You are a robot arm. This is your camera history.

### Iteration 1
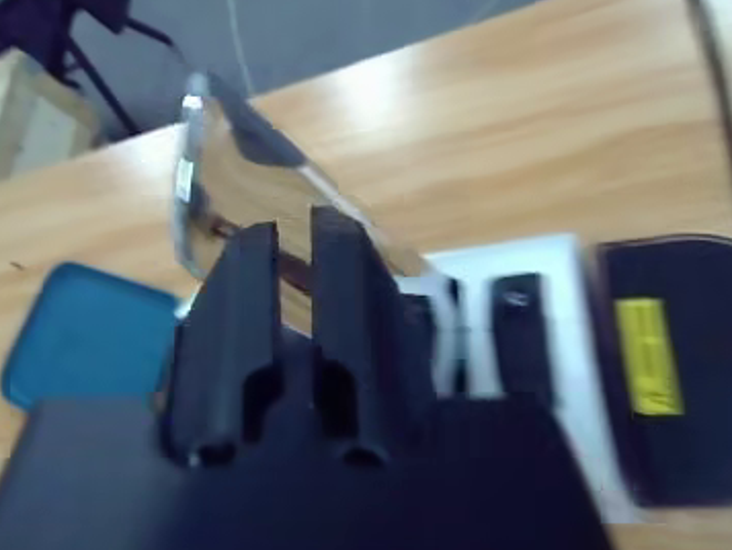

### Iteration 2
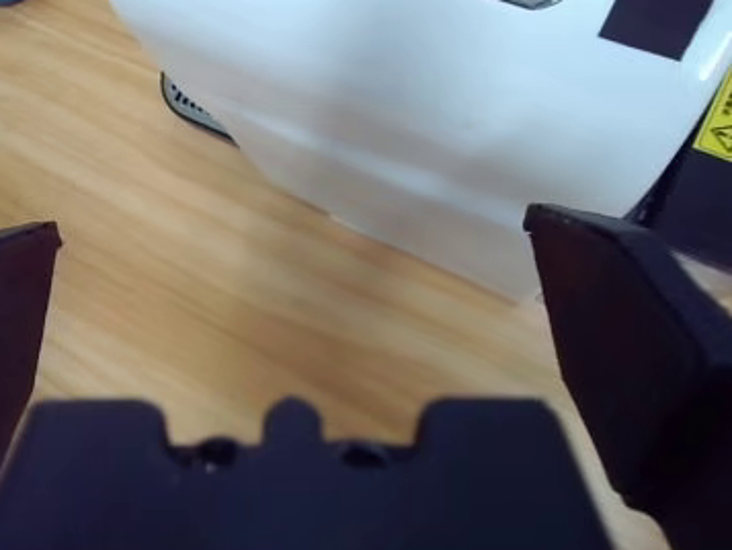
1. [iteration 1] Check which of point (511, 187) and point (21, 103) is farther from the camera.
Between point (511, 187) and point (21, 103), the object deeper in the scene is point (21, 103).
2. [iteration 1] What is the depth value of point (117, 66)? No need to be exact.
Relative to the camera, point (117, 66) sits at a depth of 226 centimeters.
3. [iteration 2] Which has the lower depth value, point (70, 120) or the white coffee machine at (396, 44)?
Of point (70, 120) and the white coffee machine at (396, 44), the shallower in depth is the white coffee machine at (396, 44).
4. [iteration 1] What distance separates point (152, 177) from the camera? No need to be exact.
Point (152, 177) lies at roughly 69 centimeters from the camera.
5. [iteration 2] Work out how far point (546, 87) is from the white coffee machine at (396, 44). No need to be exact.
From point (546, 87) to the white coffee machine at (396, 44) it is 4 centimeters.
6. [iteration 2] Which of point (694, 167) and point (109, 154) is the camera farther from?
Of point (694, 167) and point (109, 154), the one farther from the camera is point (109, 154).
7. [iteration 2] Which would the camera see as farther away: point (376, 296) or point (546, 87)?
When point (376, 296) and point (546, 87) are compared by camera distance, the farther is point (376, 296).
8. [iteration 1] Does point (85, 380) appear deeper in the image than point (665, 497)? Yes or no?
yes
